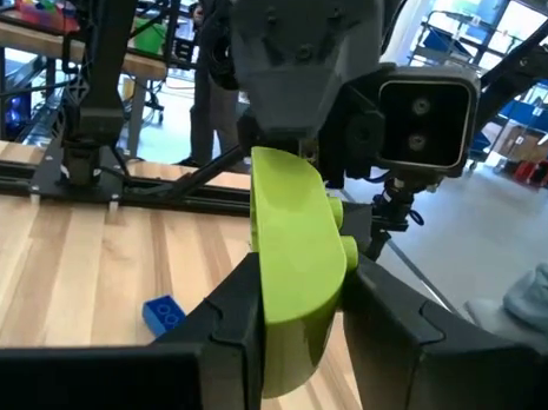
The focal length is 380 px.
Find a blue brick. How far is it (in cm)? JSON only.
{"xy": [163, 312], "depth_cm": 40.8}
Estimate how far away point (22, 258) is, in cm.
44.7
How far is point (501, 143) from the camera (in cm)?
526.2
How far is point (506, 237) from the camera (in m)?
3.490
